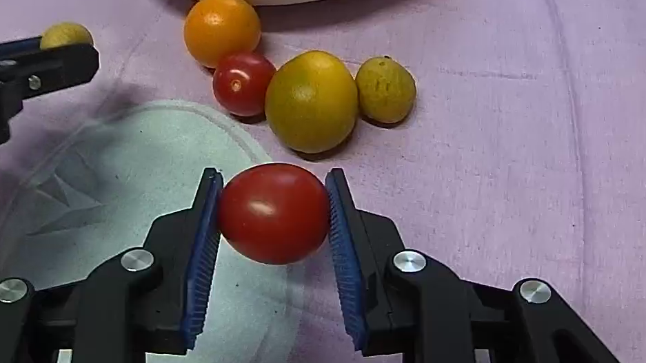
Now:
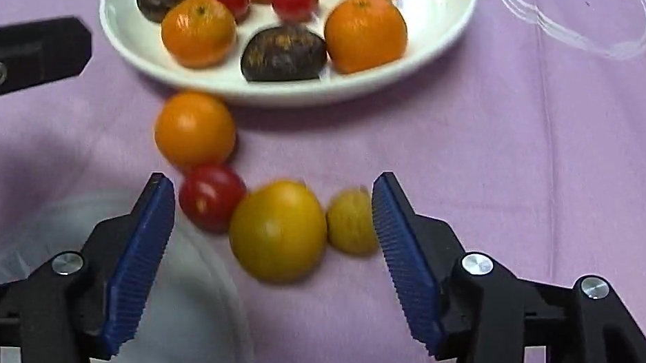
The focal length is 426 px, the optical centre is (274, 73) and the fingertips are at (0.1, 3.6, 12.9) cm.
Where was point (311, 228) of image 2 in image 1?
[342, 91]
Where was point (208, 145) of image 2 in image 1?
[236, 35]
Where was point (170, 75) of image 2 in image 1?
out of view
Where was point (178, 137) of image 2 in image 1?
[207, 31]
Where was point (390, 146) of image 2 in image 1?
[406, 29]
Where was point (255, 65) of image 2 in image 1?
out of view
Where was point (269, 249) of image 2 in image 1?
[304, 115]
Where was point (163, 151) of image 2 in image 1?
[193, 51]
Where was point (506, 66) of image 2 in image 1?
out of view
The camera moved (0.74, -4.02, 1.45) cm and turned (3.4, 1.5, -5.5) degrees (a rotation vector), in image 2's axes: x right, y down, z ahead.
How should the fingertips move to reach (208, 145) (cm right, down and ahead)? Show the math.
Same point in image 1: (236, 35)
Lens distortion: small
Corrected for the turn = (236, 35) rotated by (-3.4, -1.5, 5.5) degrees = (228, 56)
Shift in y = 56 - 145 = -89 px
Pixels from centre = 56 - 73 = -17 px
Depth = (focal length * move down - pixels from centre * move ahead) / shift = (426 * (-4.02) - (-17) * 1.45) / (-89) = (-1712.52 - (-24.65)) / (-89) = -1687.87 / (-89) = 19.0 cm
Right of the camera = (x - centre x) * depth / focal length = (208 - 274) * 19.0 / 426 = -2.9 cm
Down from the camera = (y - centre y) * depth / focal length = (145 - 73) * 19.0 / 426 = 3.2 cm
From the fingertips = (right, down, depth) - fingertips = (-2.9, 3.2, 19.0) - (0.1, 3.6, 12.9) = (-3.0, -0.4, 6.1) cm
Would closing now pinch that exact spot? no
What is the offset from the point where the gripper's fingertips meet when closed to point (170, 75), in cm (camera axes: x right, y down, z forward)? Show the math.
Same point in image 1: out of view, so can't triangulate
Depth ≈ 20.5 cm
Right of the camera = (x - centre x) * depth / focal length = (170 - 274) * 20.5 / 426 = -5.0 cm
Down from the camera = (y - centre y) * depth / focal length = (75 - 73) * 20.5 / 426 = 0.1 cm
From the fingertips = (right, down, depth) - fingertips = (-5.0, 0.1, 20.5) - (0.1, 3.6, 12.9) = (-5.1, -3.5, 7.6) cm
Would closing now pinch that exact spot? no
